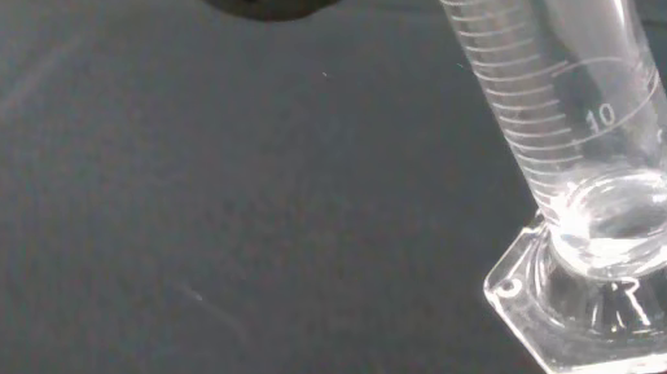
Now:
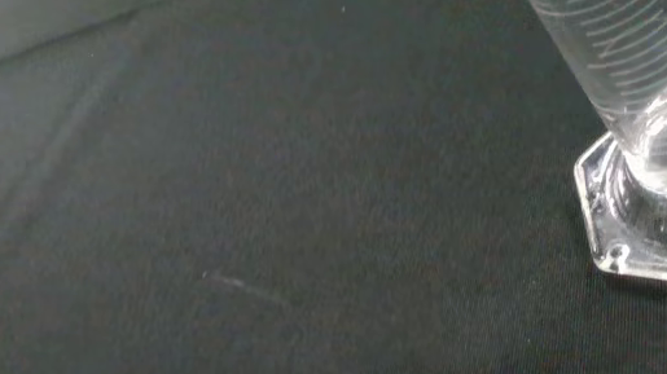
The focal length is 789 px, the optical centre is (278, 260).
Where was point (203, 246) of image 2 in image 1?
[168, 252]
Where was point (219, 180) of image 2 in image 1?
[188, 195]
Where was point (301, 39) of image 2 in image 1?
[279, 89]
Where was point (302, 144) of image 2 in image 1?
[271, 189]
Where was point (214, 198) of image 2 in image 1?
[182, 211]
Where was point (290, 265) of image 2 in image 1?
[248, 296]
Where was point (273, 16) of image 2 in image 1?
[256, 55]
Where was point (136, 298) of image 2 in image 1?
[96, 281]
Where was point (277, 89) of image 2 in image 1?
[253, 129]
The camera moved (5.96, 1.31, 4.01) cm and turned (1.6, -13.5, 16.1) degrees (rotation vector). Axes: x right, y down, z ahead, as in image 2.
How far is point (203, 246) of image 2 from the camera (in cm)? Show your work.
In image 1: (168, 252)
Lens distortion: small
With the camera's turn undone = (168, 252) rotated by (-1.6, 13.5, -16.1) degrees = (358, 279)
Parallax in x = 358 − 203 = 155 px
Pixels from centre = 358 − 278 = 80 px
Depth = (focal length × move right − pixels from centre × move ahead) / parallax = (789 × 5.96 − 80 × 4.01) / 155 = (4702.44 − 320.8) / 155 = 4381.64 / 155 = 28.3 cm
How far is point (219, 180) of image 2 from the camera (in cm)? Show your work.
In image 1: (188, 195)
Lens distortion: small
With the camera's turn undone = (188, 195) rotated by (-1.6, 13.5, -16.1) degrees = (361, 218)
Parallax in x = 361 − 219 = 142 px
Pixels from centre = 361 − 278 = 83 px
Depth = (focal length × move right − pixels from centre × move ahead) / parallax = (789 × 5.96 − 83 × 4.01) / 142 = (4702.44 − 332.83) / 142 = 4369.61 / 142 = 30.8 cm
